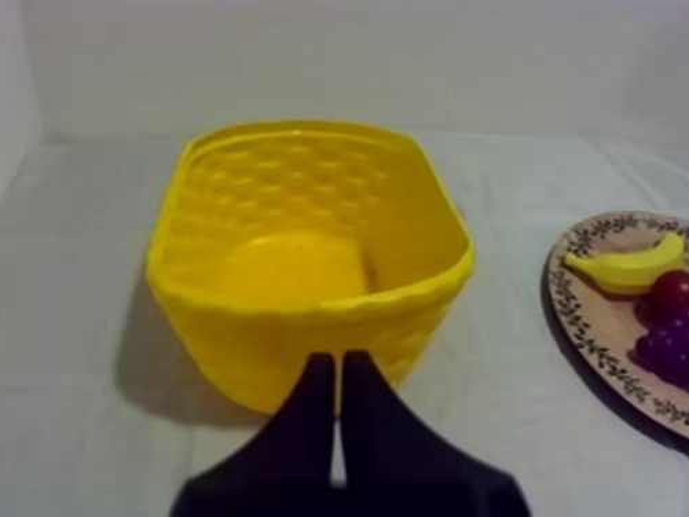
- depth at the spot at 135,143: 0.664m
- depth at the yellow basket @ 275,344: 0.274m
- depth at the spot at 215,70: 0.644m
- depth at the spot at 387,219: 0.467m
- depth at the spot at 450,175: 0.619m
